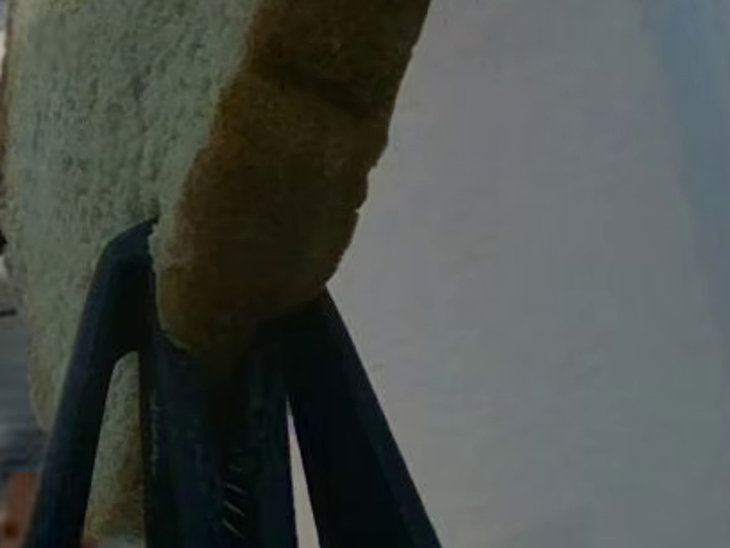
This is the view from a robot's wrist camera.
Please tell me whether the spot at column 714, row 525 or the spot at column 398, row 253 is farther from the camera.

the spot at column 714, row 525

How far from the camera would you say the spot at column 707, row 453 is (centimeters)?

71.7 cm

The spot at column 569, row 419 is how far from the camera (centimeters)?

66.5 cm

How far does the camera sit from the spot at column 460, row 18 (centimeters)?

64.5 cm

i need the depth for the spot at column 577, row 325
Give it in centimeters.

67.2 cm

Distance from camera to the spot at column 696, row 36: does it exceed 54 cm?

yes

